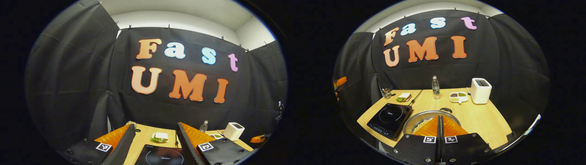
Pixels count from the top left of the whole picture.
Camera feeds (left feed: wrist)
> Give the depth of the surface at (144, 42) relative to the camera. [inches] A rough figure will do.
About 37 inches
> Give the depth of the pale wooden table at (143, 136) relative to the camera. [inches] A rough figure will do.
About 22 inches
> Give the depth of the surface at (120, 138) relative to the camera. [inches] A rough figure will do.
About 3 inches
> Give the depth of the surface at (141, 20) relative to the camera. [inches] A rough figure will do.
About 43 inches
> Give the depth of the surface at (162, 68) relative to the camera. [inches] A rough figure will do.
About 33 inches
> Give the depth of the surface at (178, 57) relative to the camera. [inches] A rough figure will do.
About 32 inches
